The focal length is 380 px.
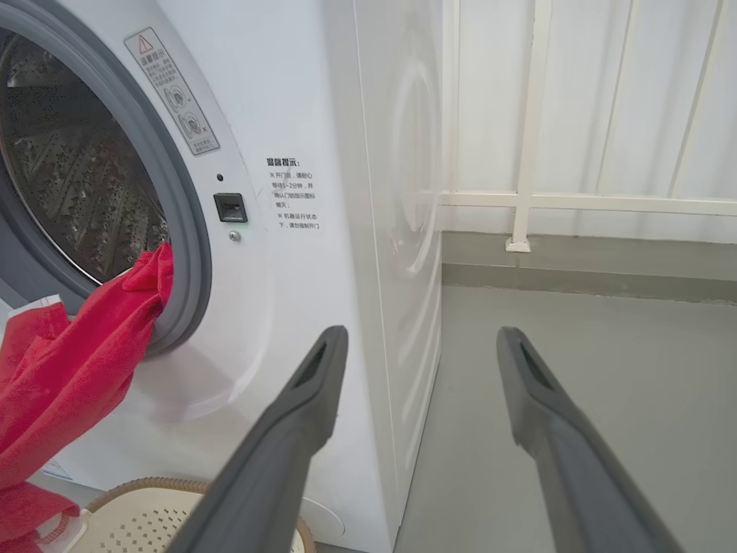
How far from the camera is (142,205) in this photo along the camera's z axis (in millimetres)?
696

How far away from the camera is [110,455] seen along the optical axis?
51.7 centimetres

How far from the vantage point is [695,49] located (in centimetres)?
78.5

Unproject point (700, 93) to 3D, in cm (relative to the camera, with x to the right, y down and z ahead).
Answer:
(78.5, -43.6, 79.1)

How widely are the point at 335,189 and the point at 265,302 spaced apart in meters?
0.128

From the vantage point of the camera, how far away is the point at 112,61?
266 millimetres

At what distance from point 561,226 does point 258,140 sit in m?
1.093

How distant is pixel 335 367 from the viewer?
0.295ft

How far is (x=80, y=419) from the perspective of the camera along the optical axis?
30.3 cm

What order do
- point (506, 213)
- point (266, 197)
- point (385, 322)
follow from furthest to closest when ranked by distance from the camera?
point (506, 213)
point (385, 322)
point (266, 197)

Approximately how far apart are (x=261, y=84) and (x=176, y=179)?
0.379 feet

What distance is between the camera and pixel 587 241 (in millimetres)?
1083

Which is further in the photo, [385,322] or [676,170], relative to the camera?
[676,170]

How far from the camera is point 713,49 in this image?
74.8cm

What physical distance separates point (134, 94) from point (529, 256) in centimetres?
98.2

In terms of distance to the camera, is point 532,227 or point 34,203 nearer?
point 34,203

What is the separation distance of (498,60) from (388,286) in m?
0.841

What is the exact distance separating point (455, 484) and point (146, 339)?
1.490 ft

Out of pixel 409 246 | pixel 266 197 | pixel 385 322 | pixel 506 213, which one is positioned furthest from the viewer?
pixel 506 213

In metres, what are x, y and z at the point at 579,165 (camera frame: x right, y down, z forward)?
(0.580, -0.308, 0.982)

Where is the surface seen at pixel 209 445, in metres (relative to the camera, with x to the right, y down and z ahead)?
(-0.174, 0.186, 0.430)

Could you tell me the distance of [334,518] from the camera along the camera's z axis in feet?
1.425

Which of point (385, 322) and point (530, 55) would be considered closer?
point (385, 322)
